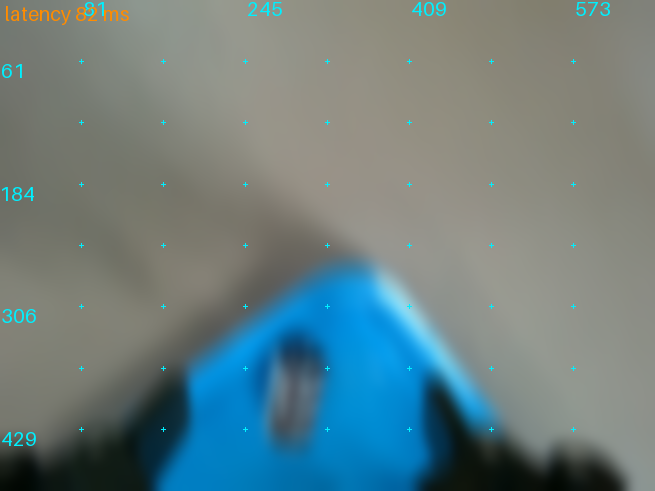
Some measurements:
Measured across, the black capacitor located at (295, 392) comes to 2.9 centimetres.
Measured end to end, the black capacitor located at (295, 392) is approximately 5.1 centimetres.
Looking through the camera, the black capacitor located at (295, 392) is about 20.4 centimetres away.
